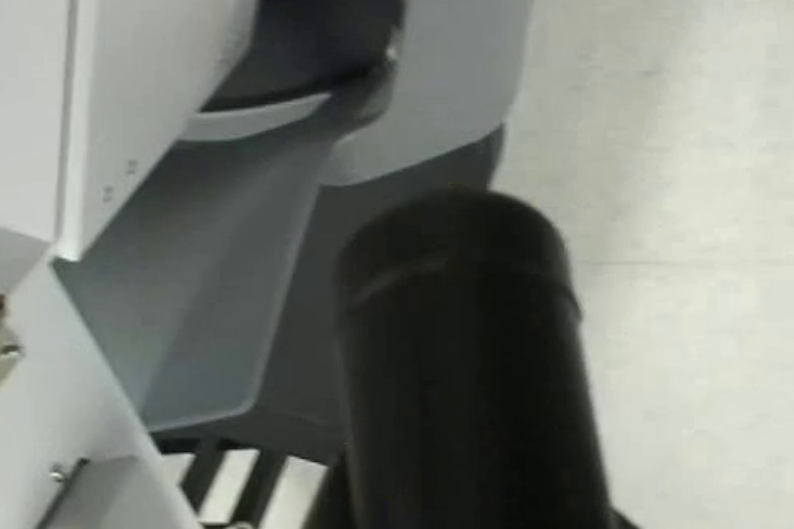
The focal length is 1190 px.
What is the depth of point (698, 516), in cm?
154.7
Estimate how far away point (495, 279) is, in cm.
14.7
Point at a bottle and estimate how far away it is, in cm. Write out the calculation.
Pixel: (459, 306)
Endpoints: (351, 512), (604, 467)
Size in pixels = sqrt((604 - 351)^2 + (512 - 467)^2) = 257 px
Actual size ≈ 3.0 cm
Depth = focal length * actual size / size in pixels = 1190 * 3.0 / 257 = 13.9 cm
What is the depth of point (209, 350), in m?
0.613
